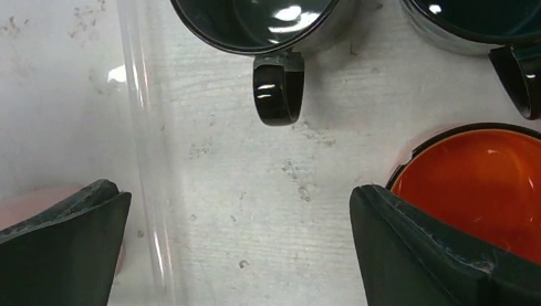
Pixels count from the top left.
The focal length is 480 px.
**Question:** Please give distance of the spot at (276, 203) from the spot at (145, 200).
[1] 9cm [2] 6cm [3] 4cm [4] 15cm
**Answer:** 1

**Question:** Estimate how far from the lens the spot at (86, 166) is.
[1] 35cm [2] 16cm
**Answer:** 1

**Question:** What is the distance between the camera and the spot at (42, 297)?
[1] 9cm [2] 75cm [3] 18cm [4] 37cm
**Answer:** 1

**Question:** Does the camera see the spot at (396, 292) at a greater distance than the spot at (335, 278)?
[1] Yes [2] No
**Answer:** 2

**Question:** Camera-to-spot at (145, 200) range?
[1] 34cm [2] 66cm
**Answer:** 1

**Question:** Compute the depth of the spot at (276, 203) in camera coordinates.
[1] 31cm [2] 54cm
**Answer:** 1

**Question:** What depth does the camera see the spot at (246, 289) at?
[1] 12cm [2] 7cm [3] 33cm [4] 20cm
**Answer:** 3

